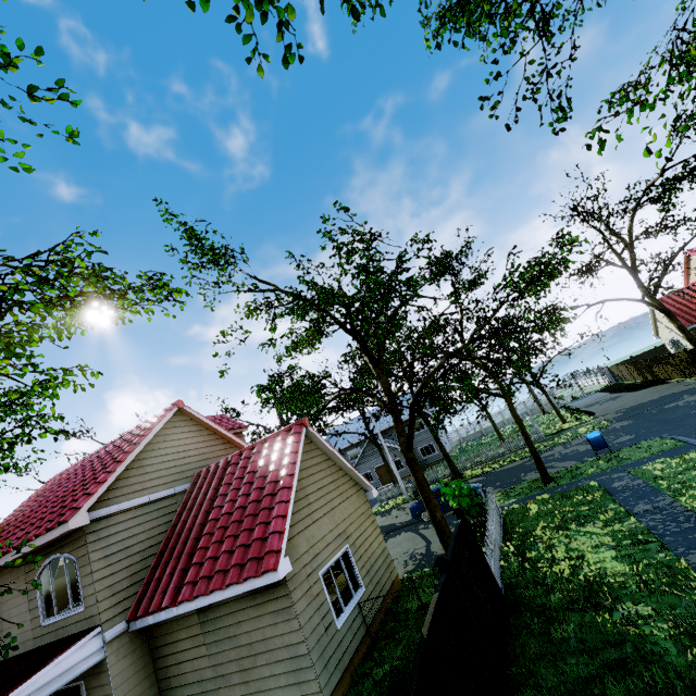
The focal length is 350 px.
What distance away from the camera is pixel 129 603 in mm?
9703

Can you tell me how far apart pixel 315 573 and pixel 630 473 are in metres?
13.2

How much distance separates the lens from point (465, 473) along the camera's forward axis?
28.9 meters

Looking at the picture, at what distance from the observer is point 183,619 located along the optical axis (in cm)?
930

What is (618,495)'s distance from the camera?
12.5 m

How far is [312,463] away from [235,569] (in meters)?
3.87

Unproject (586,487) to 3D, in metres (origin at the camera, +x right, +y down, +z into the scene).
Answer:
(10.05, 5.88, 14.65)

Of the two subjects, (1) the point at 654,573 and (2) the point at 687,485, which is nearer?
(1) the point at 654,573

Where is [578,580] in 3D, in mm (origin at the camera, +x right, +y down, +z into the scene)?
(5701, 5754, 8625)

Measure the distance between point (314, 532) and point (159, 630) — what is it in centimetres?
491

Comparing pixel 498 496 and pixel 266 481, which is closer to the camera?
pixel 266 481

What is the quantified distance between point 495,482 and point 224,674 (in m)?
18.7

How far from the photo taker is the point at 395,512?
2662 centimetres

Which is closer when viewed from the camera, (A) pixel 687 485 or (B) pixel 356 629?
(B) pixel 356 629

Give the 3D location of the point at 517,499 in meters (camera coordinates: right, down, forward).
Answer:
(8.23, 7.38, 16.94)

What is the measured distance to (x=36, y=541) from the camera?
31.5 feet

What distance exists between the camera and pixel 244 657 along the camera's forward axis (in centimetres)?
847

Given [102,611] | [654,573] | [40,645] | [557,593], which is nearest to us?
[654,573]

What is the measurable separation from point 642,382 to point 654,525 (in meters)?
34.2

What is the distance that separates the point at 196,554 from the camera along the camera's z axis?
9750mm

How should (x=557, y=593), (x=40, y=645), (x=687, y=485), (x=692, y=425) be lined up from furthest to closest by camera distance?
(x=692, y=425) > (x=687, y=485) > (x=40, y=645) > (x=557, y=593)

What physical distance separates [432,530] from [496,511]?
4.73 metres

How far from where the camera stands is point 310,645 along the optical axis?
26.2 feet
